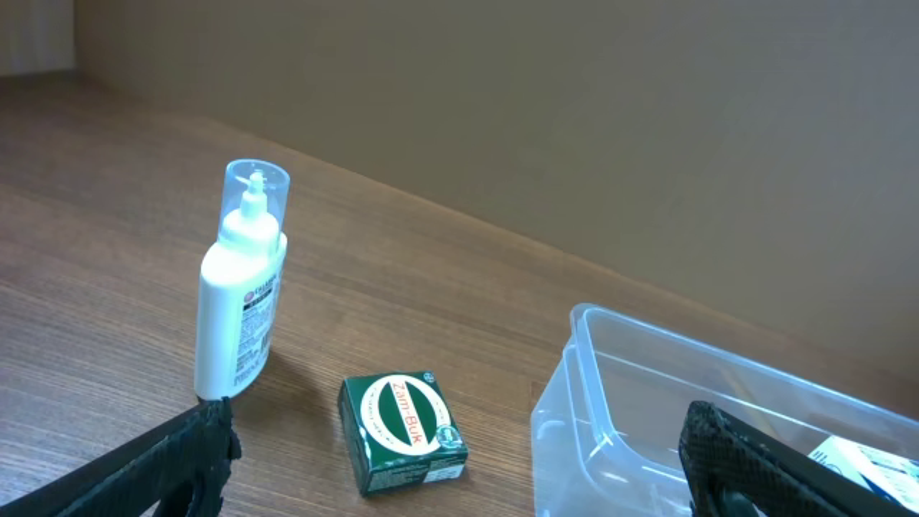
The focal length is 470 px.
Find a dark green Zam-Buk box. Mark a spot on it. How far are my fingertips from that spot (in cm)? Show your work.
Where the fingertips would meet: at (455, 424), depth ≈ 9.5 cm
Dark green Zam-Buk box: at (407, 445), depth ≈ 25.9 cm
Ahead = object depth - fingertip depth = 25.9 - 9.5 = 16.4 cm
Right of the fingertips ≈ -2.9 cm
Down from the fingertips ≈ 7.0 cm
Distance = √(ahead² + right² + down²) = √(16.4² + (-2.9)² + 7.0²) = 18.1 cm
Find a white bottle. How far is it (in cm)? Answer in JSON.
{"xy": [244, 259], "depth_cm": 23.0}
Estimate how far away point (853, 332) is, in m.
0.650
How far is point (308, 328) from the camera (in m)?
0.348
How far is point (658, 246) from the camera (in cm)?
62.1
